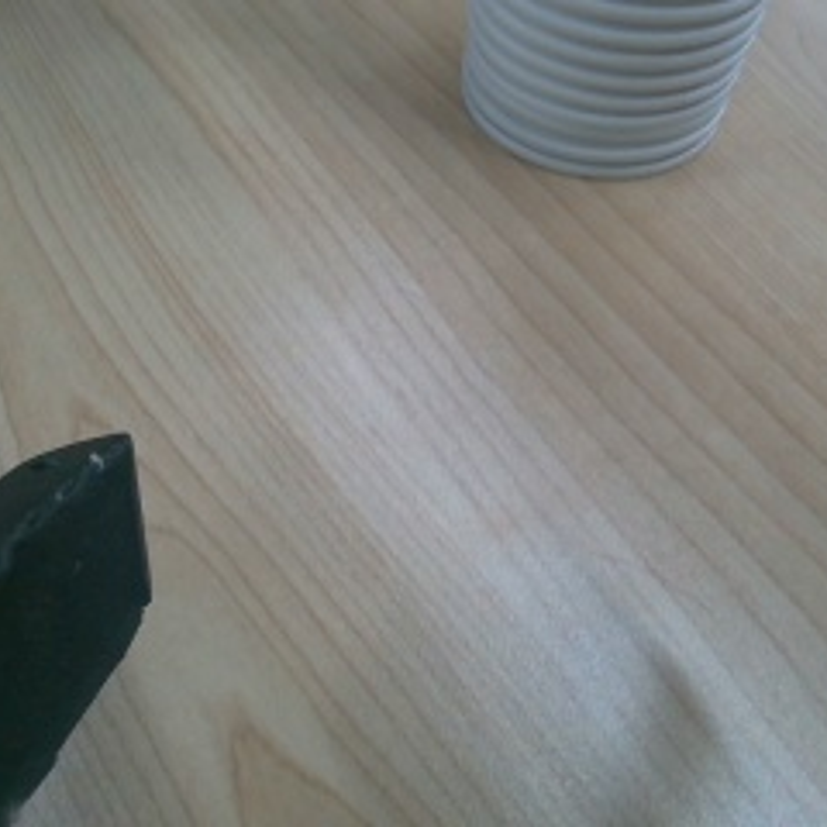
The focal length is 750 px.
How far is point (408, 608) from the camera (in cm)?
13.3
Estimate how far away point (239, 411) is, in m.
0.15
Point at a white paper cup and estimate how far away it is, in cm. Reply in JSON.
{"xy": [597, 77], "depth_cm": 16.9}
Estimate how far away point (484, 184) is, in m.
0.19
